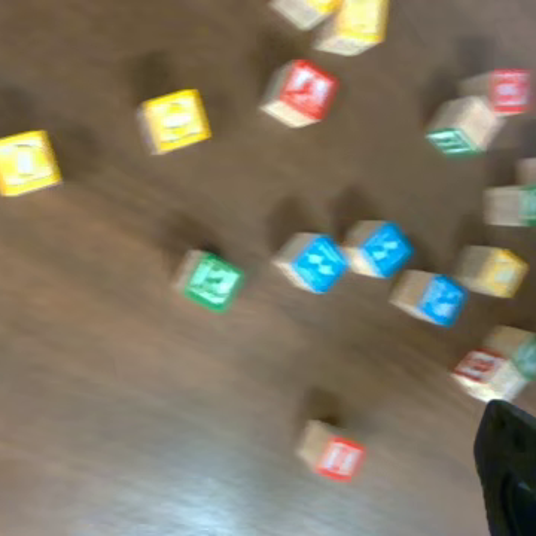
Looking at the picture, what's the actual width of the cube at (300, 96)?
0.041 metres, roughly.

Please compare the cube at (300, 96) and the blue block at (444, 297) and say which is nearer to the camera.
The cube, I think.

In the actual world, the blue block at (444, 297) is how far from the cube at (300, 96)?
I get 0.183 metres.

